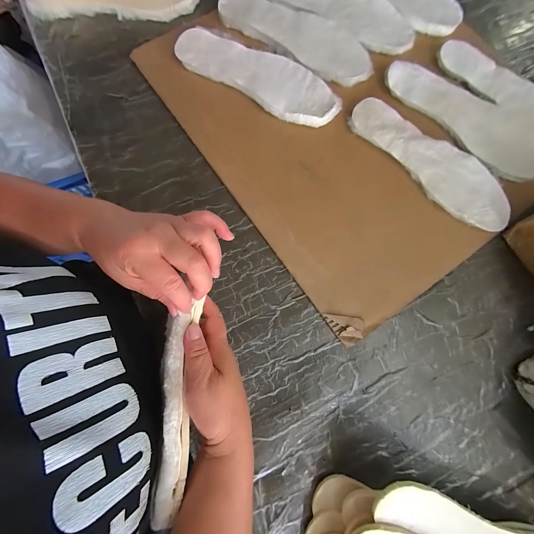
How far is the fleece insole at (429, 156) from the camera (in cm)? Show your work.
Opposite edges: (355, 106), (508, 220)
True size ≈ 29.5 cm
Size in the image = √((508 − 355)² + (220 − 106)²) = 191 px
Focal length ≈ 250 px
Depth = focal length × true size ÷ size in the image = 250 × 29.5 ÷ 191 = 38.6 cm
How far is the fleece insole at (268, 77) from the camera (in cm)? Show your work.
Opposite edges: (181, 33), (335, 115)
True size ≈ 29.0 cm
Size in the image = √((335 − 181)² + (115 − 33)²) = 174 px
Depth = focal length × true size ÷ size in the image = 250 × 29.0 ÷ 174 = 41.7 cm
